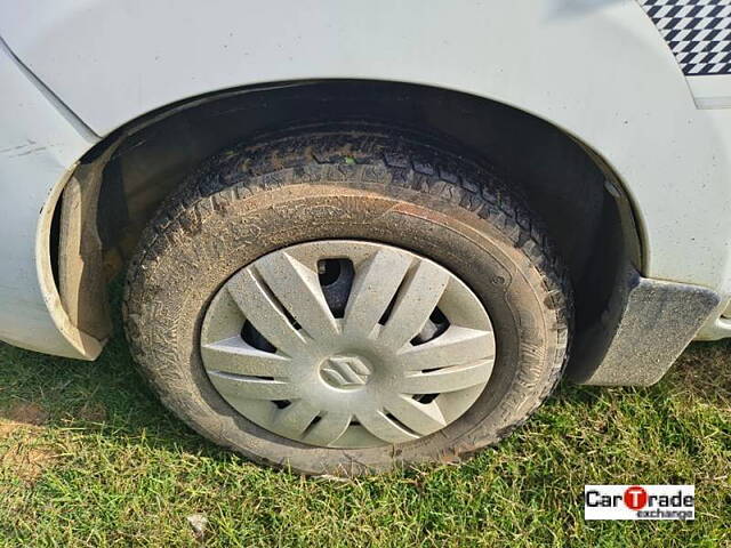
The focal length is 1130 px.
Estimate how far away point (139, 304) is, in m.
1.54
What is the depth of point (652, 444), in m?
1.77
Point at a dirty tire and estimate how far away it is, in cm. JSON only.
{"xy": [360, 210], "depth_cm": 142.5}
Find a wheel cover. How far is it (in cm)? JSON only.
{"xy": [347, 345], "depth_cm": 151.9}
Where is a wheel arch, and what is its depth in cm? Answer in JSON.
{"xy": [412, 107], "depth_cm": 150.9}
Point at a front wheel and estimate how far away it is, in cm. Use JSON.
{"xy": [347, 305], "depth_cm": 147.8}
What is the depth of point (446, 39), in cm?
127.4
